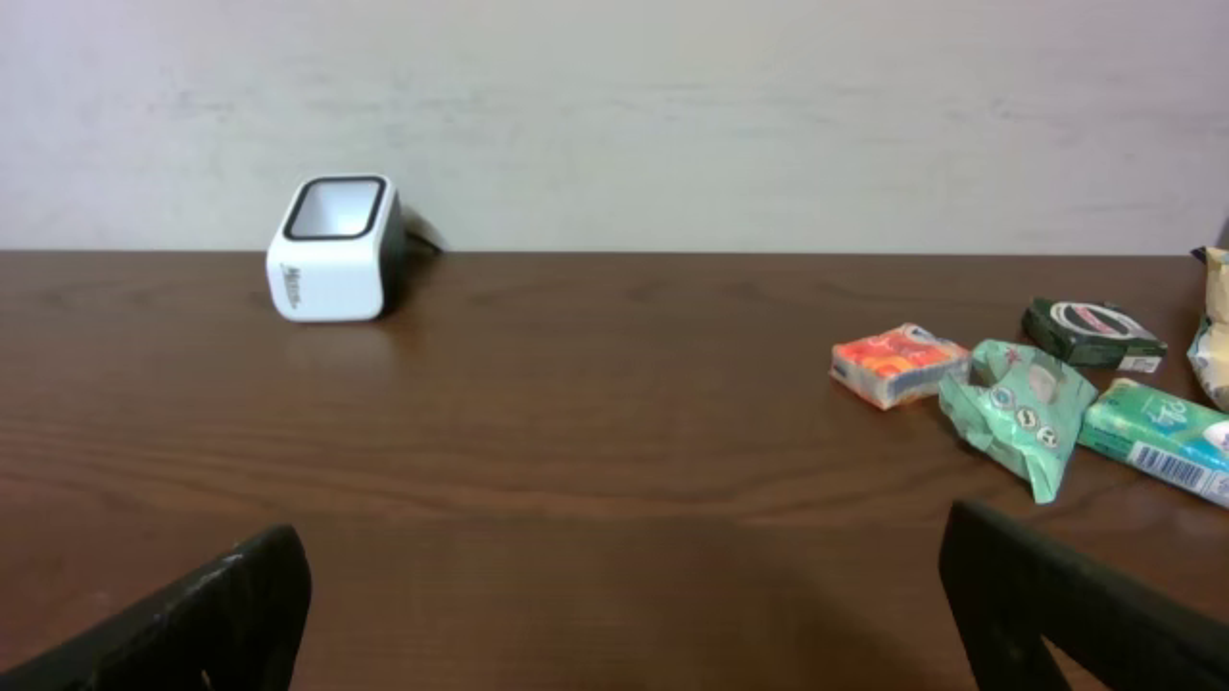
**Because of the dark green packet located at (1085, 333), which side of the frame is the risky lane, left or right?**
right

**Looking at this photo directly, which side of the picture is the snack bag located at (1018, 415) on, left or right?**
right

